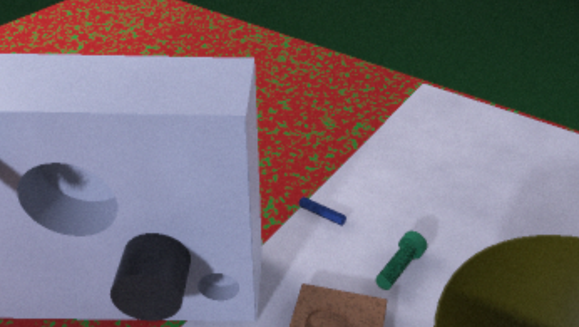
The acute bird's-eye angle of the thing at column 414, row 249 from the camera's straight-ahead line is 37 degrees.
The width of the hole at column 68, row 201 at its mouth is 4 cm.
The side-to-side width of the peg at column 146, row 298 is 3 cm.
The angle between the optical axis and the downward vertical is 52 degrees.
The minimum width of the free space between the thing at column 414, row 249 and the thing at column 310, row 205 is 4 cm.
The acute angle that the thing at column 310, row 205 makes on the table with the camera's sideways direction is 34 degrees.
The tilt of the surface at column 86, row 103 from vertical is 90 degrees.
